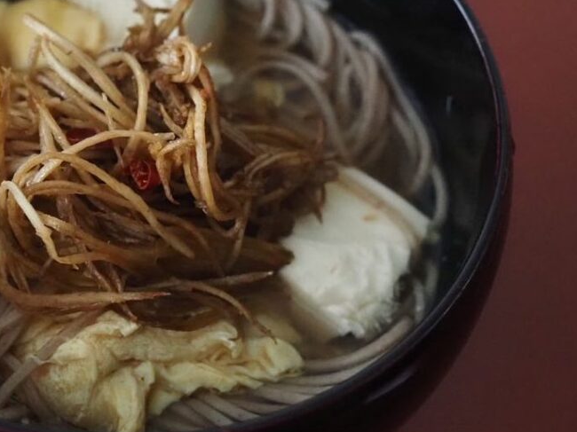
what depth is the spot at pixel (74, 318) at 26.2 cm
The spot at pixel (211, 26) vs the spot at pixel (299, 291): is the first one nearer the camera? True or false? False
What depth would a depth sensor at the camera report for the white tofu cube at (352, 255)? 27.8 cm
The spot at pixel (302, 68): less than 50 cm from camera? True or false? True
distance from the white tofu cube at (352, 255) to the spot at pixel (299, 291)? 1.2 cm
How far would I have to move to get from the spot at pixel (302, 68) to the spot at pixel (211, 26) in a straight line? 2.1 cm
